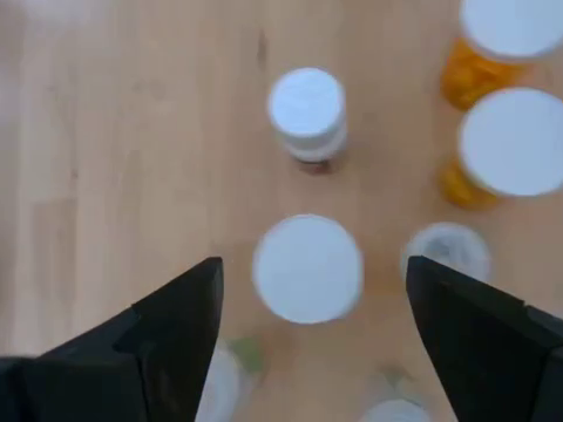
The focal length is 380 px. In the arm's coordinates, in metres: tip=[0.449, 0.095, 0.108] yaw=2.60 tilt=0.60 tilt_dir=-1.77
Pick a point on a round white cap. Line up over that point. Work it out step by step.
Round white cap: pixel (517, 29)
Spot straight below the gripper: (339, 280)
Error right in the picture: about 0.074 m
Error up in the picture: about 0.098 m
Picture right, in the arm's axes = (cos(yaw), sin(yaw)) = (cos(2.60), sin(2.60)) = (-0.857, 0.516)
Picture up, in the arm's axes = (-sin(yaw), cos(yaw)) = (-0.516, -0.857)
Move = error right * picture right + error up * picture up = 0.074 * (-0.857, 0.516) + 0.098 * (-0.516, -0.857) = (-0.114, -0.046) m
New position = tip + move = (0.449, 0.095) + (-0.114, -0.046) = (0.335, 0.049) m
Distance to move = sqrt((-0.114)^2 + (-0.046)^2) = 0.123 m
Already lined up (within 0.02 m)? 0.123 >= 0.02, so no
